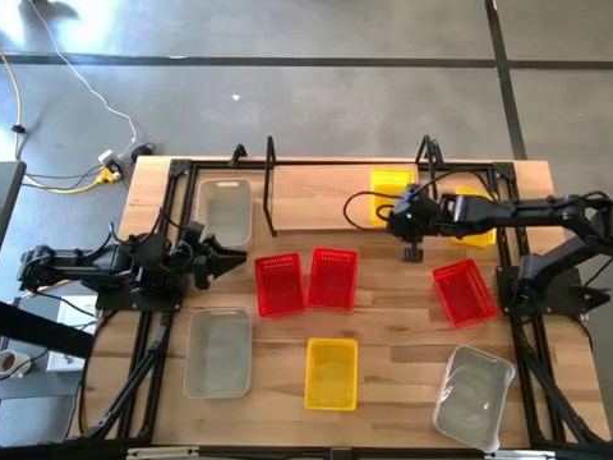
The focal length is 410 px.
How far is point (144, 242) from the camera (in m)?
0.789
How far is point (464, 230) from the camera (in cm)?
78.2
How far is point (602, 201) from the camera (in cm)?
69.8
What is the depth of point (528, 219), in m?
0.717
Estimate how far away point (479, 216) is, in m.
0.761
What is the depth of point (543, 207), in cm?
70.5
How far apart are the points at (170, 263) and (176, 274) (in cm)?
2.7
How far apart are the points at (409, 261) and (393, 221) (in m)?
0.106
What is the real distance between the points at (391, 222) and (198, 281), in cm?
42.3
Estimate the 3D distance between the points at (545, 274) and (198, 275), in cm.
72.6
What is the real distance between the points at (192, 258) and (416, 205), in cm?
48.1
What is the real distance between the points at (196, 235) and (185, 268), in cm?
7.7
